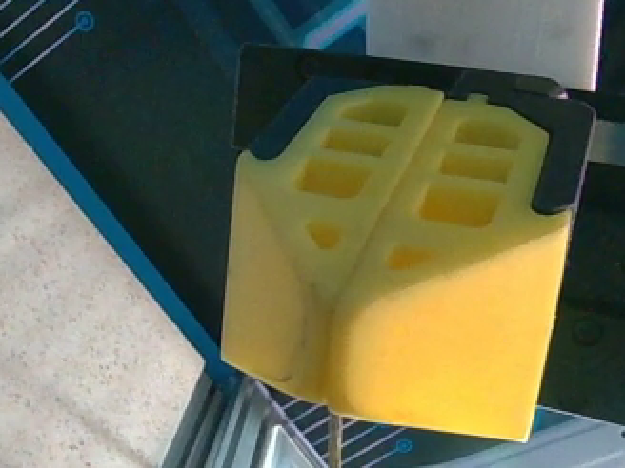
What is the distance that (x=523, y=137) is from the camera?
4.74 inches

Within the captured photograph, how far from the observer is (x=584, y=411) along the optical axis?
0.16 m

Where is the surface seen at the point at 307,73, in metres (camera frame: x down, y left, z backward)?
(-0.034, 0.001, -0.159)

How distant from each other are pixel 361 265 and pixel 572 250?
79mm

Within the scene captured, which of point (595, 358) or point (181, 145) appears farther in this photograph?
point (181, 145)

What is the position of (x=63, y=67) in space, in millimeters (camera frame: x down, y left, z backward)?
(-158, 236, -711)

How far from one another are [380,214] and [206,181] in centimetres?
64.1

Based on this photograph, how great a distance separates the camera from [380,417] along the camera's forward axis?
91mm

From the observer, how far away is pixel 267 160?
113 mm

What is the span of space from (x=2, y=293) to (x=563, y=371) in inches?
17.61

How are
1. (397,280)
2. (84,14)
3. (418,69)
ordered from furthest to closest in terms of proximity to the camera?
(84,14) → (418,69) → (397,280)

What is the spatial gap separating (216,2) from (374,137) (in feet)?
1.98

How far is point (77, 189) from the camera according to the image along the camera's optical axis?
700 mm

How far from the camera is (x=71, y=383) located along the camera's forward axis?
1.708ft

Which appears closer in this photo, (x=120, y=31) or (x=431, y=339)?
(x=431, y=339)

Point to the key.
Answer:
(334, 451)

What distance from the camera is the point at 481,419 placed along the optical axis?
0.325ft

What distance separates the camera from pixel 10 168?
613 mm
